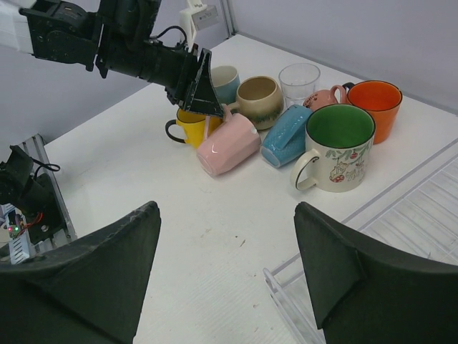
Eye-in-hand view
When the dish rack and the pink mug located at x=322, y=98 are compared by distance to the camera, the closer is the dish rack.
In the real world, the longest dimension of the green-lined mug located at x=339, y=129 is about 14.4 cm.
The physical width of the green-lined mug located at x=339, y=129 comes out to 10.1 cm.
Looking through the camera, the blue mug located at x=283, y=145 is about 48.7 cm away.
